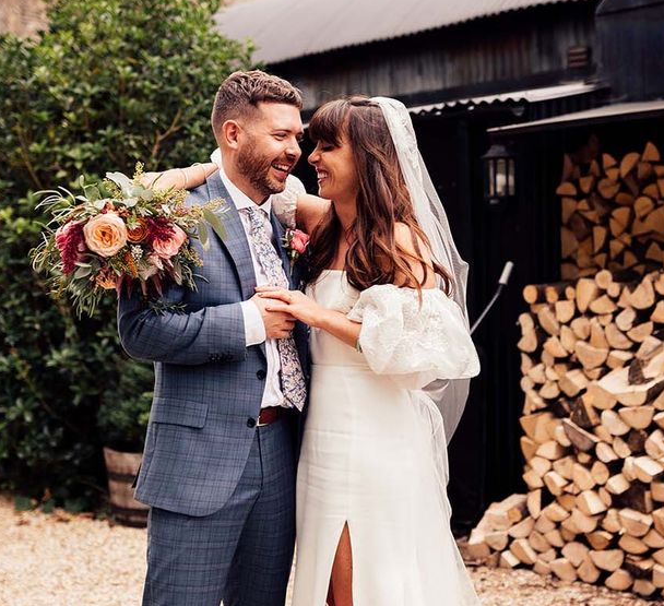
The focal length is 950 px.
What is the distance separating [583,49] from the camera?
21.4 feet

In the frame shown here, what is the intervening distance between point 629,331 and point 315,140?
8.64 ft

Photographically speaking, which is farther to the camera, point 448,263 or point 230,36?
point 230,36

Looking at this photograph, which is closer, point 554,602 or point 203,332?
point 203,332

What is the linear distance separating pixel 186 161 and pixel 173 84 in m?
0.53

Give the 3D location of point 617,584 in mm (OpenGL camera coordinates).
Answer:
(1453, -1434, -4763)

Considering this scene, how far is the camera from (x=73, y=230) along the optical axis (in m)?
2.60

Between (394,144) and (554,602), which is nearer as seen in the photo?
(394,144)

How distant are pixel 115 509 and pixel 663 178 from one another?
4096mm

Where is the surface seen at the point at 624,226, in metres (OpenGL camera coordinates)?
(1.64, 0.43, -5.26)

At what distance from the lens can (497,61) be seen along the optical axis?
744 centimetres

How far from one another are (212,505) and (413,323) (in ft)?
2.55

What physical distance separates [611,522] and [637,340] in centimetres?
95

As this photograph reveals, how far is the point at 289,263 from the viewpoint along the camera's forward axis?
304cm

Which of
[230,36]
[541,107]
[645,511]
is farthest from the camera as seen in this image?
[230,36]

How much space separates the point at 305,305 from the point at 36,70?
446 centimetres

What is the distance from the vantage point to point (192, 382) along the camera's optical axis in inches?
108

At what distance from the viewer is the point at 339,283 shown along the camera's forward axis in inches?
116

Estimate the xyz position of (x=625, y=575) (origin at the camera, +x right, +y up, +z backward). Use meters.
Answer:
(1.49, -1.38, -4.74)

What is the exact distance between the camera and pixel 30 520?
21.7 feet

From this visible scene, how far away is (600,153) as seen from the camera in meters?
5.47

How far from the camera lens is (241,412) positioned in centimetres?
275

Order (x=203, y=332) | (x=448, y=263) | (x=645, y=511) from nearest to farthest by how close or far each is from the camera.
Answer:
(x=203, y=332), (x=448, y=263), (x=645, y=511)
